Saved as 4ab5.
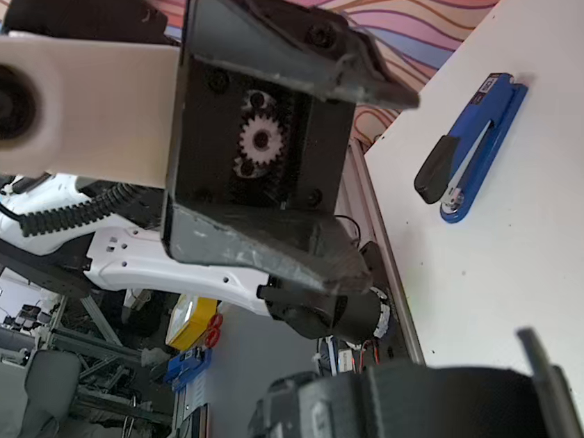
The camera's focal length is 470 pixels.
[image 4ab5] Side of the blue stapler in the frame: right.
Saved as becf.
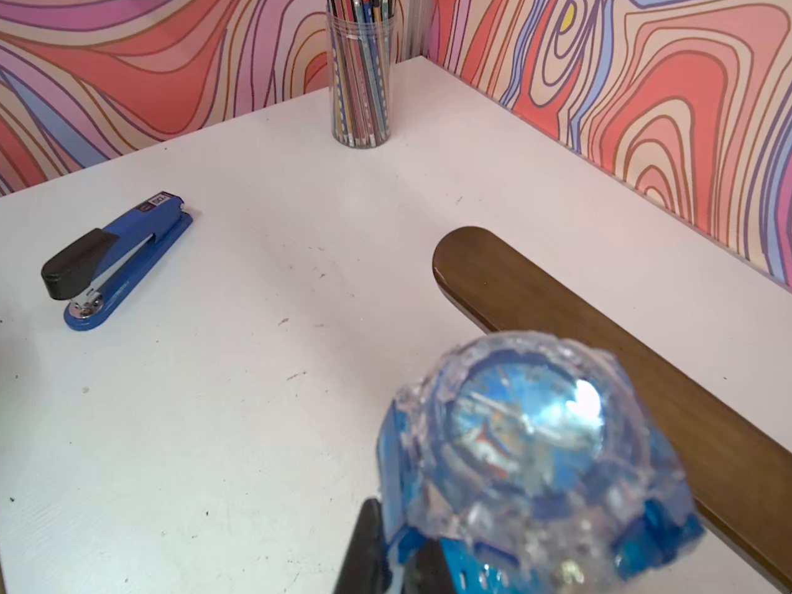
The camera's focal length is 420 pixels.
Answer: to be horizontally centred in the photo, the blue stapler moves right.
